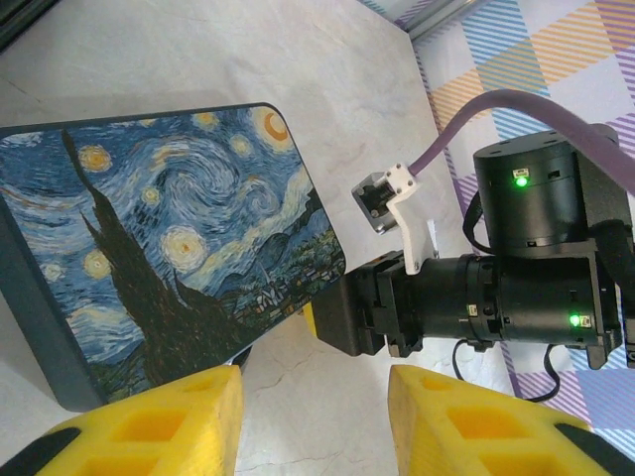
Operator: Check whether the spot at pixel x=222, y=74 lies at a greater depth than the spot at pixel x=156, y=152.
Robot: yes
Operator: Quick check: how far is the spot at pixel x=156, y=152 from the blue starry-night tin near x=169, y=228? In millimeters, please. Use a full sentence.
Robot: Going straight from the spot at pixel x=156, y=152 to the blue starry-night tin near x=169, y=228 covers 39 millimetres.
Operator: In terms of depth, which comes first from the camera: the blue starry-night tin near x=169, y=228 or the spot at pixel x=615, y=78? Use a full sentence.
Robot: Weighing the blue starry-night tin near x=169, y=228 against the spot at pixel x=615, y=78 for camera distance, the nearer is the blue starry-night tin near x=169, y=228.
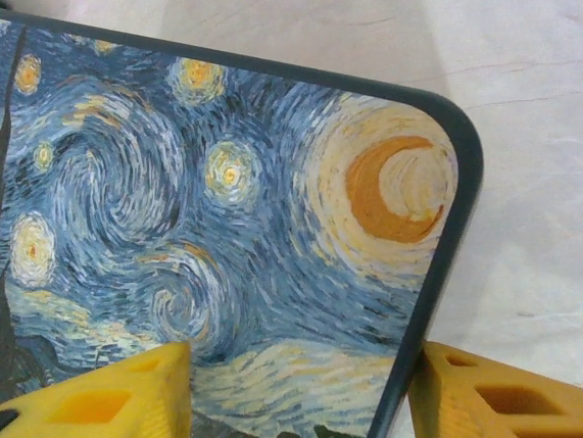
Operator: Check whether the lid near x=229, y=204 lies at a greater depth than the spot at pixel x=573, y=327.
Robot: no
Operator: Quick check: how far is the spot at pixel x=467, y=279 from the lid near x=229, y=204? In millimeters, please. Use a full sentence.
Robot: Going straight from the spot at pixel x=467, y=279 to the lid near x=229, y=204 covers 89 millimetres.
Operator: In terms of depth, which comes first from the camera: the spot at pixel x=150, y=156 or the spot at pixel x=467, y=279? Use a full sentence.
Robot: Weighing the spot at pixel x=150, y=156 against the spot at pixel x=467, y=279 for camera distance, the nearer is the spot at pixel x=150, y=156.
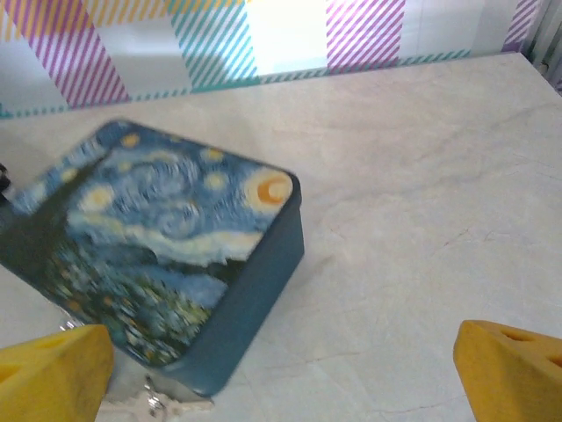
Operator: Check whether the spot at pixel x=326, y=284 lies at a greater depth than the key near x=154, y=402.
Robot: yes
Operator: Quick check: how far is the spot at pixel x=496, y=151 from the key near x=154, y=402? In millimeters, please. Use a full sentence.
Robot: Going straight from the spot at pixel x=496, y=151 to the key near x=154, y=402 covers 328 millimetres.
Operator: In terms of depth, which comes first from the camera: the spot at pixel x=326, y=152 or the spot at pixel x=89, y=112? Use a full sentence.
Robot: Weighing the spot at pixel x=326, y=152 against the spot at pixel x=89, y=112 for camera distance, the nearer is the spot at pixel x=326, y=152.
